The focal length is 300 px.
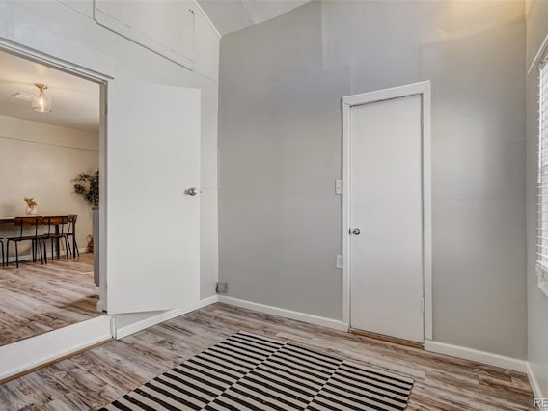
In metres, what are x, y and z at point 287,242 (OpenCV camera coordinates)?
(0.15, 0.37, 2.97)

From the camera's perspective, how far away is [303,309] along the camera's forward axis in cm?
288

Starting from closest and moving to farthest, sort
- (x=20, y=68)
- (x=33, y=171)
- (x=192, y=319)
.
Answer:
1. (x=192, y=319)
2. (x=20, y=68)
3. (x=33, y=171)

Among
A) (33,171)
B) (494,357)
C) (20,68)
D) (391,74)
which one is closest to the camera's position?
(494,357)

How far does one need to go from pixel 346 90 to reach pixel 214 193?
5.88 ft

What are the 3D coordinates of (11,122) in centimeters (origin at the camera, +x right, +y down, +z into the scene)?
(-467, -149, 552)

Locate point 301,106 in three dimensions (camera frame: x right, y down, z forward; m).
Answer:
(0.27, -0.96, 2.88)

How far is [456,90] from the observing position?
2.13 meters

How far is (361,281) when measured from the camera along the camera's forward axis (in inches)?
100

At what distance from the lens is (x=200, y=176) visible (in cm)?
305

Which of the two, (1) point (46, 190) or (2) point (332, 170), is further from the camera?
(1) point (46, 190)

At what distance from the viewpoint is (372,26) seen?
8.14 ft

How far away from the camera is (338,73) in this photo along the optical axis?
2.66m

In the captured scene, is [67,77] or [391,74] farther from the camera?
[67,77]

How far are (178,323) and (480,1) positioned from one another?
11.8ft

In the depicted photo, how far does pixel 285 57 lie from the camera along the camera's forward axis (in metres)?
2.99

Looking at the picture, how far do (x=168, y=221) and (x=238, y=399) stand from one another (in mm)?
1622

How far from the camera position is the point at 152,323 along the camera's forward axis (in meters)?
2.81

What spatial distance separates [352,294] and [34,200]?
6186mm

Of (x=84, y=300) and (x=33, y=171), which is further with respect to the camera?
(x=33, y=171)

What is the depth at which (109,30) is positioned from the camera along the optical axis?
8.10 ft

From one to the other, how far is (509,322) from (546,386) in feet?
1.65

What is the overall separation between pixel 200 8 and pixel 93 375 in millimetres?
3465
